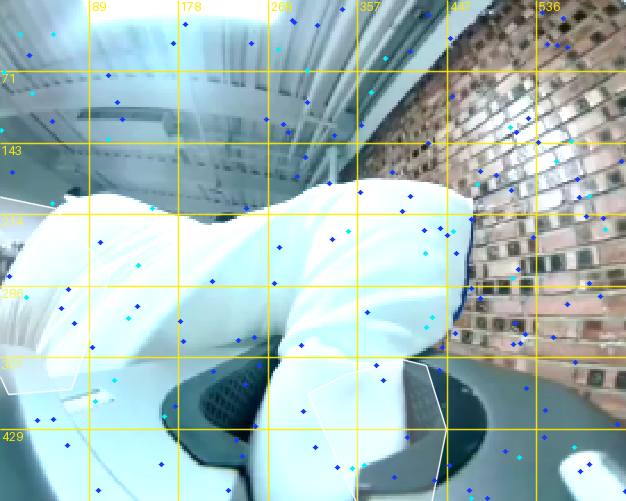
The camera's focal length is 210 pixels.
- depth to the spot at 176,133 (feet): 6.9
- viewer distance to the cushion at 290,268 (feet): 0.4
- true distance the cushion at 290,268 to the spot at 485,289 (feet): 2.6
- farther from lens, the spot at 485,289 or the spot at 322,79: spot at 322,79
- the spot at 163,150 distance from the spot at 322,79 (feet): 7.7
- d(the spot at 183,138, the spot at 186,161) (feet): 3.2
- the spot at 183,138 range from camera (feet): 7.1
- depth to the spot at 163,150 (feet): 7.5
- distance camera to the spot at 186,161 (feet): 9.8
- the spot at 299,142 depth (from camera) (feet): 7.2
